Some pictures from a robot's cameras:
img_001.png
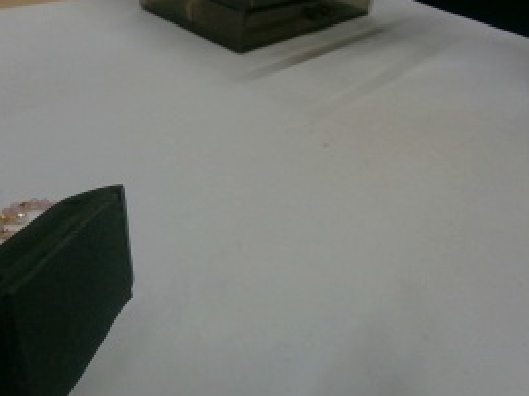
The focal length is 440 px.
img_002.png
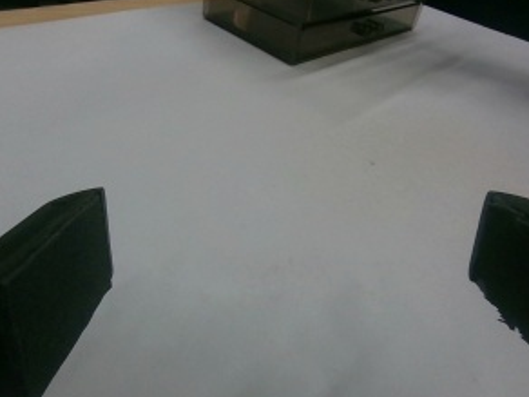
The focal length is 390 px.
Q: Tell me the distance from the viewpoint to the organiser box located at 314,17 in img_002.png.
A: 34.2 centimeters
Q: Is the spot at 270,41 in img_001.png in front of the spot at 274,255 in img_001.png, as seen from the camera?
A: no
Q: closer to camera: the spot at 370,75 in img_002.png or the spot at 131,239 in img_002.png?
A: the spot at 131,239 in img_002.png
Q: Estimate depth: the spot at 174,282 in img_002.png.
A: 17.3 centimeters
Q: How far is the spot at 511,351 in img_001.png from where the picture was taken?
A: 17.8 centimeters
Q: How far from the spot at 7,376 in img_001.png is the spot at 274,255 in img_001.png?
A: 14.7 centimeters
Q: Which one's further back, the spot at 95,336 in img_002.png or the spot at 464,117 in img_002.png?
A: the spot at 464,117 in img_002.png
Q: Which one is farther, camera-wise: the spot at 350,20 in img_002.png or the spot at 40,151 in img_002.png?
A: the spot at 350,20 in img_002.png
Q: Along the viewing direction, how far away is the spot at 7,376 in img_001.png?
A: 6.3 centimeters
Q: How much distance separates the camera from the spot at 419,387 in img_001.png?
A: 16.1 centimeters
